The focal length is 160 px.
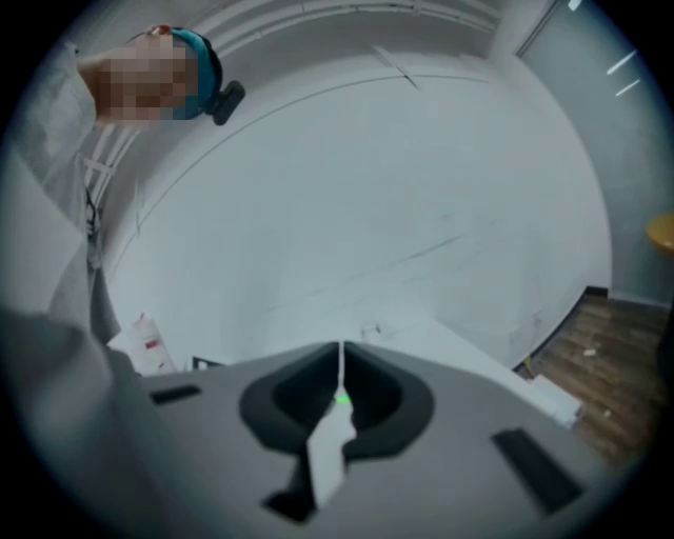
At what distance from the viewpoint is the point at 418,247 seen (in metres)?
0.667

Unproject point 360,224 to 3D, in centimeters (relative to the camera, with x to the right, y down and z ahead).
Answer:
(8.9, -17.3, 68.2)

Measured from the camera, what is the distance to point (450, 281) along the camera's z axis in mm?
661

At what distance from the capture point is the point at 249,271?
28.85 inches

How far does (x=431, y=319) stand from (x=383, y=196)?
0.612 m

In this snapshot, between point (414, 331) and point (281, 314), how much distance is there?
0.622 meters

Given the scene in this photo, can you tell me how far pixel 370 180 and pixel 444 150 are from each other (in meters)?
0.458

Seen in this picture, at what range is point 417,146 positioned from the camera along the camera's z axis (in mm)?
642

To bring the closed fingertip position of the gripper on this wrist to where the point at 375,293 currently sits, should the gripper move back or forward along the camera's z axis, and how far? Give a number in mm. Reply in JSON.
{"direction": "forward", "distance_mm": 583}

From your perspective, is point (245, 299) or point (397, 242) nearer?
point (397, 242)

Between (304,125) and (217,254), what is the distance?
0.843 meters

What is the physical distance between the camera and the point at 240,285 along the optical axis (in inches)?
29.16

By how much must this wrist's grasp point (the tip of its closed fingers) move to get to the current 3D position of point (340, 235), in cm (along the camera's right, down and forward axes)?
(0.8, -18.0, 58.4)

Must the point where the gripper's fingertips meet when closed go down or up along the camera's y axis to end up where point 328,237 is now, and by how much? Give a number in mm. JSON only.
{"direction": "up", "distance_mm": 172}

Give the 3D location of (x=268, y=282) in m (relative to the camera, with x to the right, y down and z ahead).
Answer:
(-0.350, 0.089, 0.726)

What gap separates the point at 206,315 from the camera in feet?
2.535

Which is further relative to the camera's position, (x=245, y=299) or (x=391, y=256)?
(x=245, y=299)

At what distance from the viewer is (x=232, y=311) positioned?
75.3 cm

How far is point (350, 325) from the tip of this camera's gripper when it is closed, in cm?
64.2

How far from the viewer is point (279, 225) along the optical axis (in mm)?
711

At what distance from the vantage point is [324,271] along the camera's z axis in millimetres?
702

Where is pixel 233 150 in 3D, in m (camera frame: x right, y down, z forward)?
(-0.637, -0.680, 0.718)

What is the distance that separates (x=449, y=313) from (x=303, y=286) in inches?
27.92

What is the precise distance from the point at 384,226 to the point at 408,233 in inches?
4.26
